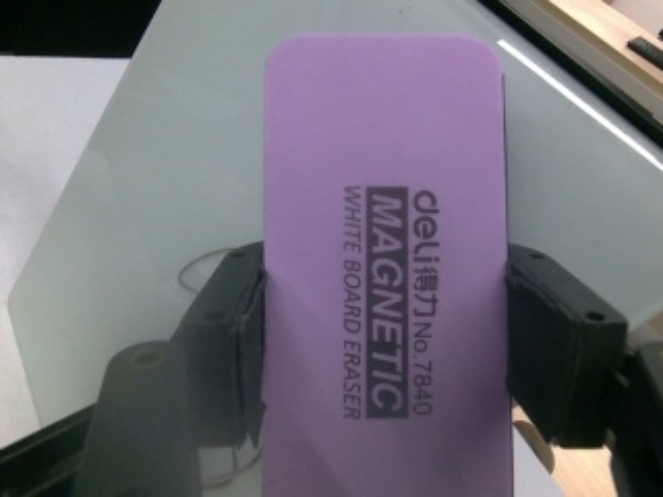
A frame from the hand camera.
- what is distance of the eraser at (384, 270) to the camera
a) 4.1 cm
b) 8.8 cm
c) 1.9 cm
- b
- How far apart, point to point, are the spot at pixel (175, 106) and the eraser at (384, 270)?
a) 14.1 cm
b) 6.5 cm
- a
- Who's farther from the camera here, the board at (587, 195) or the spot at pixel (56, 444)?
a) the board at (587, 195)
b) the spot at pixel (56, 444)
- a
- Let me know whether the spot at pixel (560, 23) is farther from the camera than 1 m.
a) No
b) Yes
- b
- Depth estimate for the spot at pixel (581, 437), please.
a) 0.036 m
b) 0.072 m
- b
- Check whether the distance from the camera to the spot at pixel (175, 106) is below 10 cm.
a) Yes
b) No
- b
